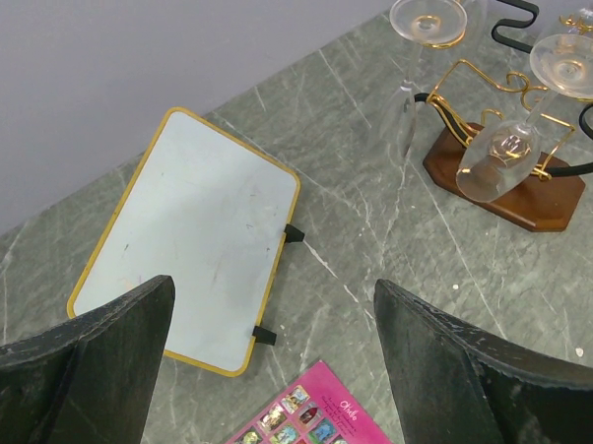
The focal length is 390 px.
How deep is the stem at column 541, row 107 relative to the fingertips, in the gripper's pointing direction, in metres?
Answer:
approximately 0.240 m
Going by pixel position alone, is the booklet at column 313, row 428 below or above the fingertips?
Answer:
below
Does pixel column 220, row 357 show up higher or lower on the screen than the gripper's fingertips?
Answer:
lower
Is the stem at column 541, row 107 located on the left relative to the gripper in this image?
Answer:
no
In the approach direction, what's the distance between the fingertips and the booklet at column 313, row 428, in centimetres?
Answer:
approximately 3.8 cm
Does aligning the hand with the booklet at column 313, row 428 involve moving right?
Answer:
yes
